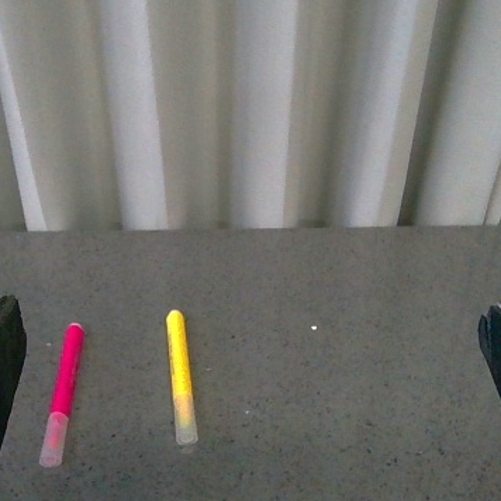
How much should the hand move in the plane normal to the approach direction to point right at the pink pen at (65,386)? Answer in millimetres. 115 mm left; 286 mm down
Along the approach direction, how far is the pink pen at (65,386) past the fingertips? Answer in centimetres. 22.9 cm
